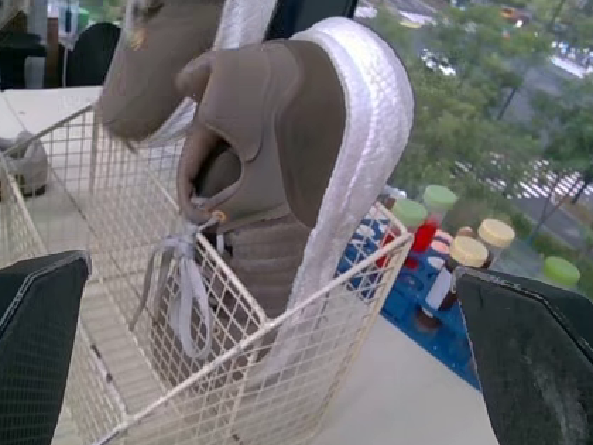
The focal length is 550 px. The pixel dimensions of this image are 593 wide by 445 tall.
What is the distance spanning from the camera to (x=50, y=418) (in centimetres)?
7.7

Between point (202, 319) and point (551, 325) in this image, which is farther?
point (202, 319)

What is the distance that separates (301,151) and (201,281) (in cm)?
8.6

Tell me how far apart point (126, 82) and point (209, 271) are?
0.123 m

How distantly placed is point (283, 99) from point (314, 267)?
91mm

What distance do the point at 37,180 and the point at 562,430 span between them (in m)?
0.552

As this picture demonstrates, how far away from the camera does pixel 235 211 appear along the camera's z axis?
0.903 ft

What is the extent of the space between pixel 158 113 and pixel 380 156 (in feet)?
0.445

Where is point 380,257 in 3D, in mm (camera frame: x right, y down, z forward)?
(45, 20, 307)

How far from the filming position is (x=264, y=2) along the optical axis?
29.3 centimetres

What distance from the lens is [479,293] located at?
0.315 ft

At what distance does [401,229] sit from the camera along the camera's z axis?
31.8cm

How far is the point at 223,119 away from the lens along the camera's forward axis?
25.3 cm

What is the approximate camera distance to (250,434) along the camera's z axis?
0.394 metres

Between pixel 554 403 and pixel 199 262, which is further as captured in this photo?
pixel 199 262

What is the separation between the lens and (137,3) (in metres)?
0.294

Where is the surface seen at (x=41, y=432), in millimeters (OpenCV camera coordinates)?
(-37, 30, 74)

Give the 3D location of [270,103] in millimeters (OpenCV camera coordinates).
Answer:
(-13, -55, 258)

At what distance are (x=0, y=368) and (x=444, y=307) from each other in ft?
1.608

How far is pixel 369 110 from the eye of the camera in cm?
28.0
